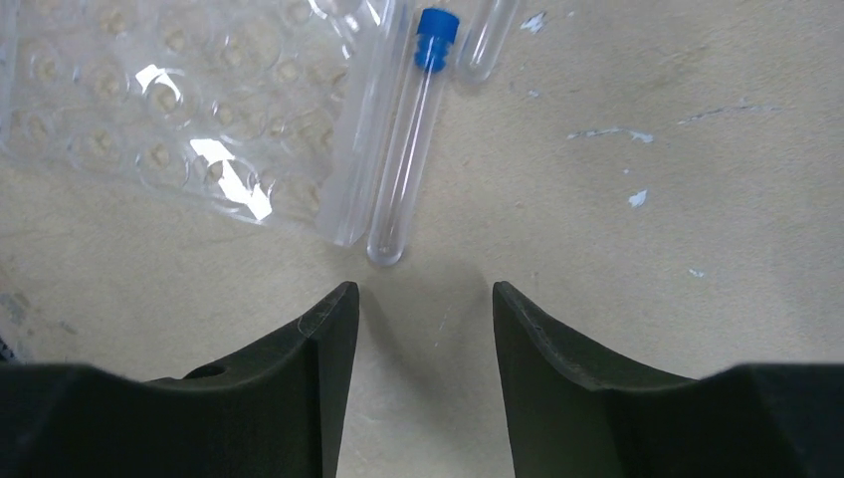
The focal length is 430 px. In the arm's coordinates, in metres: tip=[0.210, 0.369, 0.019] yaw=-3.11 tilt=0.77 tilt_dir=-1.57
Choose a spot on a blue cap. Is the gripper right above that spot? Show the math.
Blue cap: pixel (438, 22)
Where the gripper would land: (425, 283)
Gap right in the picture ≈ 0.005 m
Gap up in the picture ≈ 0.087 m
Picture right, in the arm's axes = (cos(yaw), sin(yaw)) = (cos(-3.11), sin(-3.11)) = (-1.000, -0.032)
Picture up, in the arm's axes = (-sin(yaw), cos(yaw)) = (0.032, -1.000)
Move = gap right · picture right + gap up · picture up = 0.005 · (-1.000, -0.032) + 0.087 · (0.032, -1.000) = (-0.002, -0.087) m
New position = tip + move = (0.210, 0.369) + (-0.002, -0.087) = (0.208, 0.282) m
Distance to move = √((-0.002)² + (-0.087)²) = 0.087 m
Lined up (within 0.02 m)? 0.087 ≥ 0.02, so no
